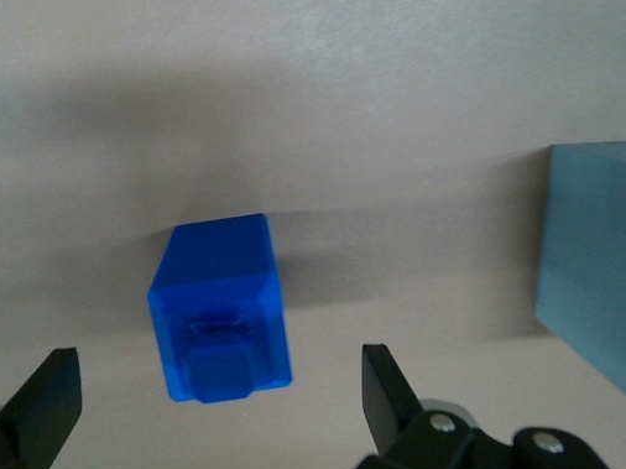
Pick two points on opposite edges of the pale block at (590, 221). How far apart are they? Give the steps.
Actual size ≈ 9.4 cm
Edges: (590, 144), (590, 364)
Apparent size = 364 − 144 = 220 px
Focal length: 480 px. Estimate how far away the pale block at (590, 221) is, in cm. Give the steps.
Depth = focal length × actual size ÷ apparent size = 480 × 9.4 ÷ 220 = 20.5 cm
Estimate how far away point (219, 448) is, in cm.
25.6
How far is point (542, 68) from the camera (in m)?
0.214
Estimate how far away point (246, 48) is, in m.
0.210
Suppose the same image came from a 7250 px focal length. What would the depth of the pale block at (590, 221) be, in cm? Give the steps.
Depth = focal length × actual size ÷ apparent size = 7250 × 9.4 ÷ 220 = 309.8 cm
